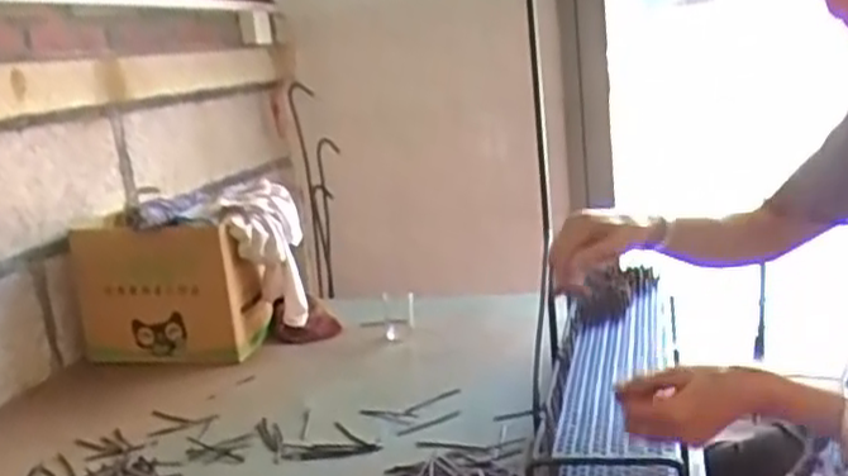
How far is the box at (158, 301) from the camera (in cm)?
152.8
